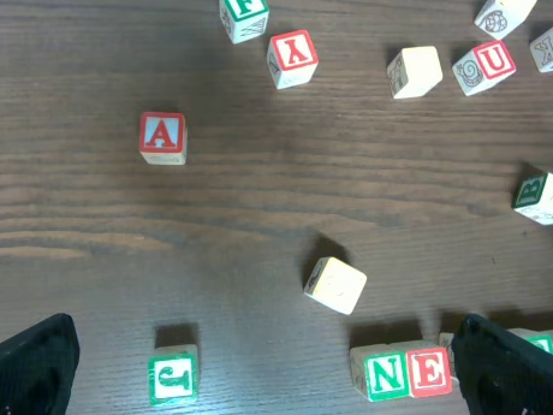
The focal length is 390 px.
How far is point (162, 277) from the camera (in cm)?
28.7
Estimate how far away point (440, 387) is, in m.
0.264
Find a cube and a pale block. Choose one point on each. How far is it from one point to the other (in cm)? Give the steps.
Cube: pixel (292, 58), depth: about 29.7 cm
Pale block: pixel (416, 73), depth: about 30.6 cm
Difference in the image plane: about 9.9 cm
Depth difference = 30.6 - 29.7 = 0.9 cm
Distance = sqrt(difference in the image plane^2 + depth difference^2) = sqrt(9.9^2 + 0.9^2) = 9.9 cm
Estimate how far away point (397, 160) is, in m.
0.325
